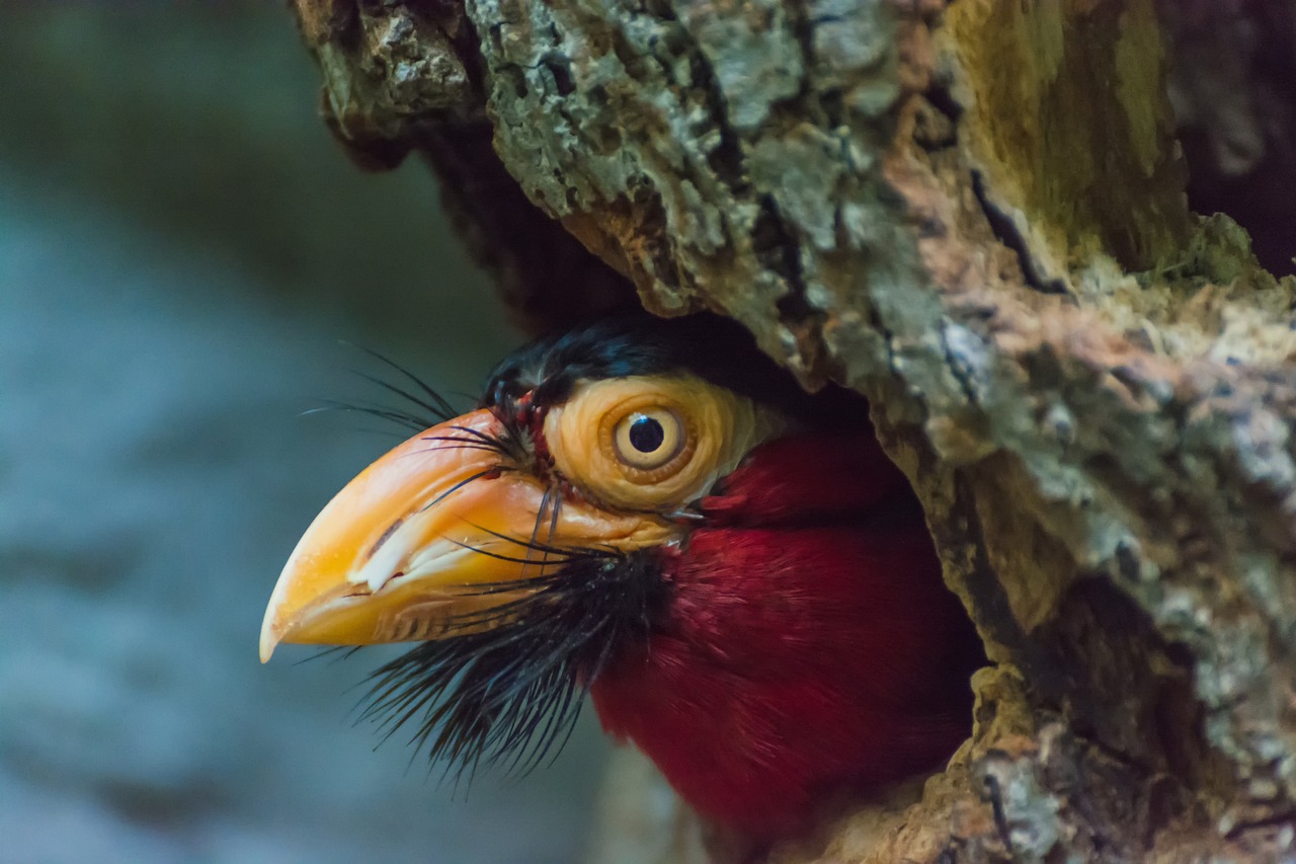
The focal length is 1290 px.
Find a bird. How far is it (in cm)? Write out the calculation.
Location: (649, 573)
Opposite edges: (323, 512), (981, 646)
Span in pixels = √((981 - 323)² + (646 - 512)²) = 672 px
Real span ≈ 7.5 cm
Depth = focal length × real span / span in pixels = 1290 × 7.5 / 672 = 14.4 cm
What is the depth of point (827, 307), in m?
0.108
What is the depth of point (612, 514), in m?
0.143
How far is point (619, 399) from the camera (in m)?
0.143
